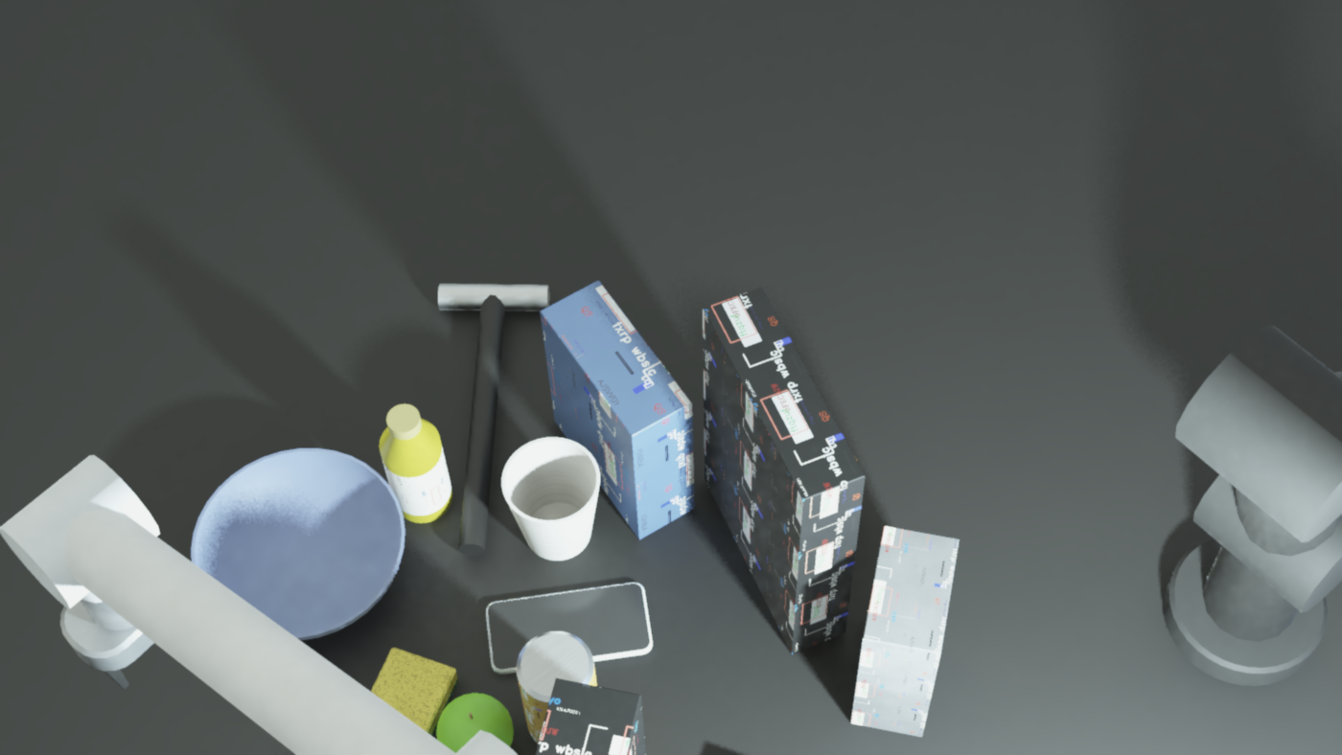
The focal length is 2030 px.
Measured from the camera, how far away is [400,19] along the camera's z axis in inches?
89.46

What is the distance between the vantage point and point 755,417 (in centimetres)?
165.9

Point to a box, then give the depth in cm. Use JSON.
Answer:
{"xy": [904, 630], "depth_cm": 166.8}

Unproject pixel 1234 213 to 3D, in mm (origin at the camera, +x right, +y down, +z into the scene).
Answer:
(584, -171, 2108)

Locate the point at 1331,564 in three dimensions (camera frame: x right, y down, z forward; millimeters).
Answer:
(532, 151, 1634)

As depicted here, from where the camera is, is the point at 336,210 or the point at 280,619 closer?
the point at 280,619

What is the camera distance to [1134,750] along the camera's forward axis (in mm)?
1800

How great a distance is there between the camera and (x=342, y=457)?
1.91 m

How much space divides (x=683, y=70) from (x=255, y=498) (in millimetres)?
678

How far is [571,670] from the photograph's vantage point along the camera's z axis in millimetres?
1719

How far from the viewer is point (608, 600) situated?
1879 mm

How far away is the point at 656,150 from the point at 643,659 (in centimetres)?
58.9

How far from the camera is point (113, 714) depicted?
6.028ft

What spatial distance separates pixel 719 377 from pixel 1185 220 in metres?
0.64

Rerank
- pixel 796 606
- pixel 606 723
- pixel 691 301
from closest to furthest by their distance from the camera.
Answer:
pixel 606 723
pixel 796 606
pixel 691 301

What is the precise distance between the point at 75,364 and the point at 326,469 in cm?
30.8

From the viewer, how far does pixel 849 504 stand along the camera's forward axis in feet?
5.40
